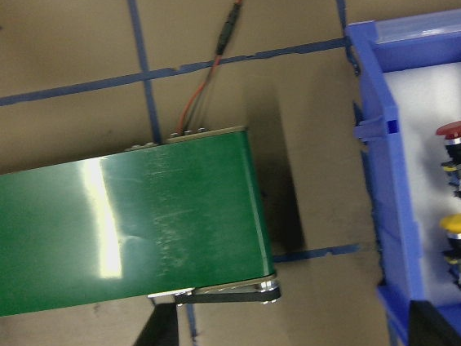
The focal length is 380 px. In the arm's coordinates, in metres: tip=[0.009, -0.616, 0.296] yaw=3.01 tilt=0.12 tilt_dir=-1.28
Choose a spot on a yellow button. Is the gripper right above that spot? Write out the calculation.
Yellow button: pixel (459, 223)
Going straight down, the gripper lands at: (286, 221)
Offset right in the picture ~ 0.177 m
Offset up in the picture ~ 0.002 m
Picture right, in the arm's axes = (cos(yaw), sin(yaw)) = (cos(3.01), sin(3.01)) = (-0.991, 0.131)
Picture up, in the arm's axes = (-sin(yaw), cos(yaw)) = (-0.131, -0.991)
Move = offset right * picture right + offset up * picture up = 0.177 * (-0.991, 0.131) + 0.002 * (-0.131, -0.991) = (-0.176, 0.021) m
Goal = tip + move = (0.009, -0.616) + (-0.176, 0.021) = (-0.167, -0.595) m
Length of the move = sqrt((-0.176)**2 + 0.021**2) = 0.177 m
Lined up (within 0.02 m)? 0.177 >= 0.02, so no
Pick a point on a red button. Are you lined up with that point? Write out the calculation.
Red button: pixel (458, 129)
Going straight down, the gripper lands at: (286, 221)
Offset right in the picture ~ 0.172 m
Offset up in the picture ~ 0.097 m
Picture right, in the arm's axes = (cos(yaw), sin(yaw)) = (cos(3.01), sin(3.01)) = (-0.991, 0.131)
Picture up, in the arm's axes = (-sin(yaw), cos(yaw)) = (-0.131, -0.991)
Move = offset right * picture right + offset up * picture up = 0.172 * (-0.991, 0.131) + 0.097 * (-0.131, -0.991) = (-0.183, -0.074) m
Goal = tip + move = (0.009, -0.616) + (-0.183, -0.074) = (-0.174, -0.690) m
Length of the move = sqrt((-0.183)**2 + (-0.074)**2) = 0.197 m
Lined up (within 0.02 m)? 0.197 >= 0.02, so no
